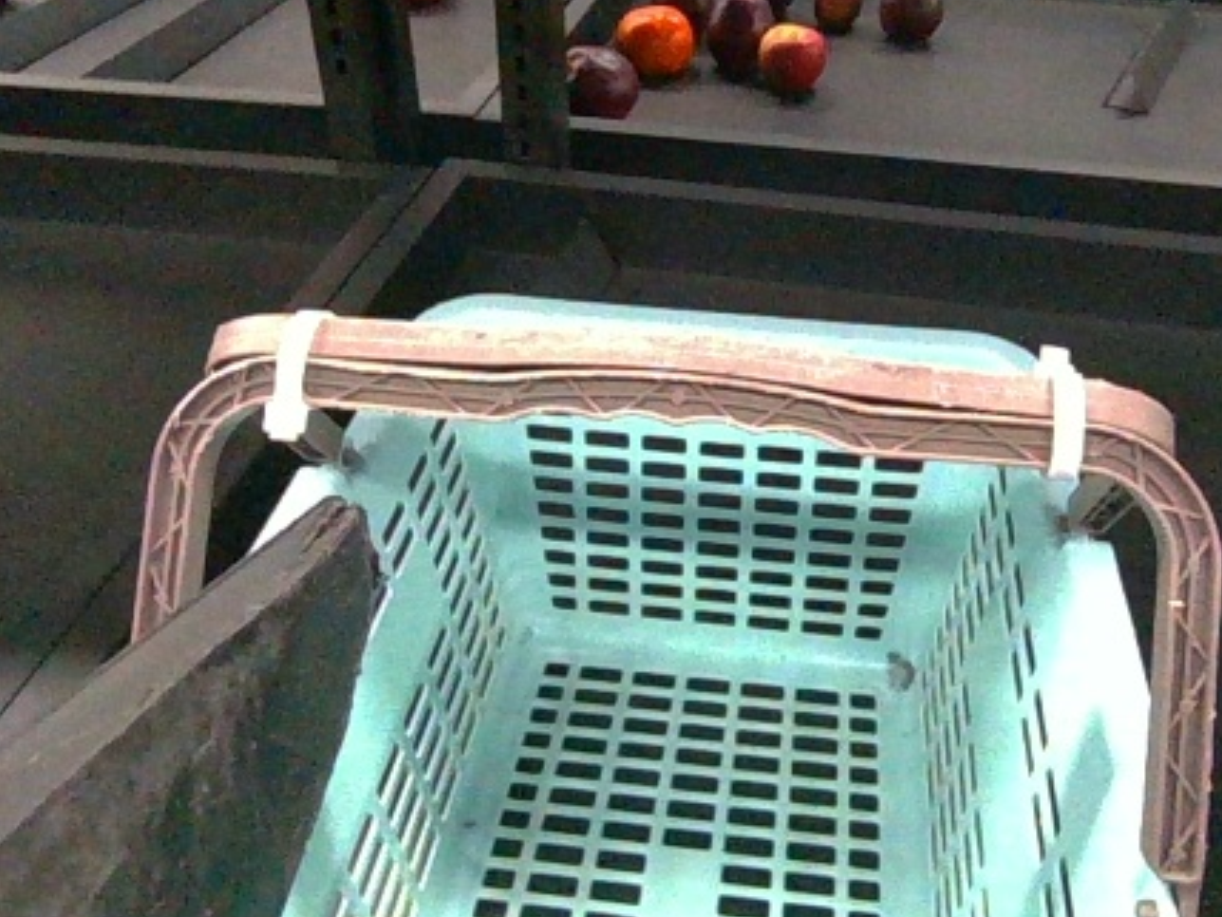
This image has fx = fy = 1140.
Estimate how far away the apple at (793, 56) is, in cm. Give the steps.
Physical span ≈ 7.7 cm
Edge pixels: (793, 24), (793, 95)
Span in pixels = 95 − 24 = 71 px
Distance = focal length × physical span ÷ span in pixels = 1140 × 7.7 ÷ 71 = 123.6 cm
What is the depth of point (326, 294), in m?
0.76
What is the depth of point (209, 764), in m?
0.08
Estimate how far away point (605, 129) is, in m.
0.99
